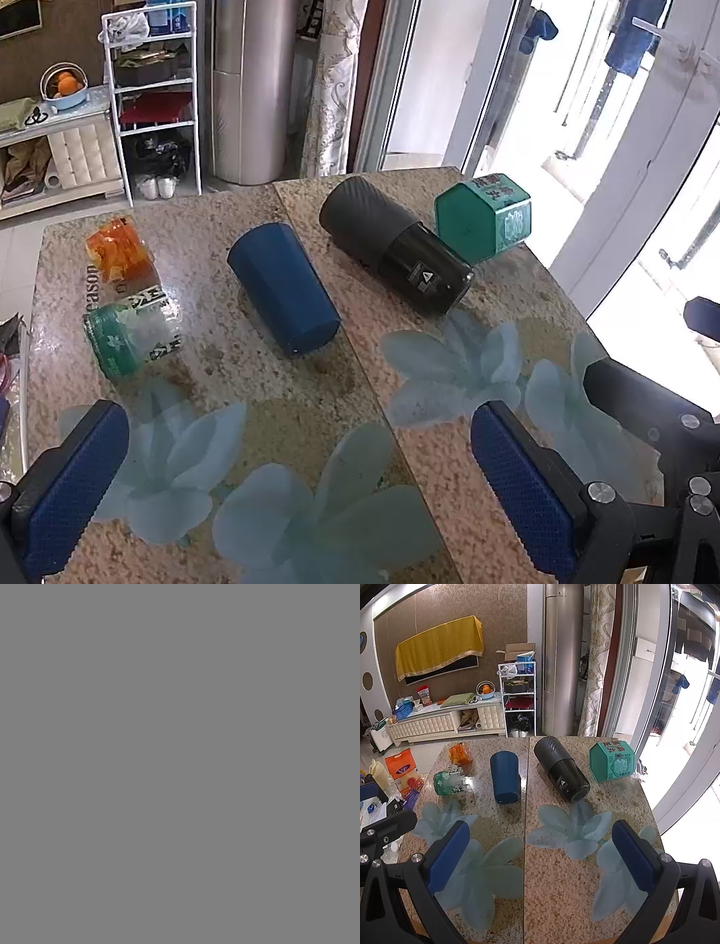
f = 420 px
Q: Of the green hexagonal tin located at (x=485, y=217) and the green-lidded jar located at (x=131, y=335), which one is farther from the camera? Return JSON.
A: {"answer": "green hexagonal tin"}
Q: What distance separates the dark blue cup located at (x=284, y=298) from the camera? Measure in centimetres. Return JSON.
A: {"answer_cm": 35.6}
Q: how far away is the black cylinder located at (x=394, y=247) from the camera in this shot
Measure in centimetres. Return JSON.
A: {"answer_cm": 42.2}
Q: How far apart are the green hexagonal tin located at (x=485, y=217) and the black cylinder located at (x=394, y=247) in real space, point to point? Measure in centimetres. Return JSON.
A: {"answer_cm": 12.4}
Q: Estimate the distance from the camera to the surface at (x=111, y=166). Measure in centimetres. Return JSON.
A: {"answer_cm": 142.3}
Q: Say which is more distant from the camera: the orange bottle located at (x=117, y=254) or the surface at (x=539, y=211). Return JSON.
A: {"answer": "surface at (x=539, y=211)"}
Q: Estimate the distance from the camera to the surface at (x=341, y=424). Measure in centimetres. Return JSON.
A: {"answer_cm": 34.8}
Q: Looking at this photo, what's the depth of the surface at (x=255, y=467)? Measure in centimetres. Return JSON.
A: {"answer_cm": 30.7}
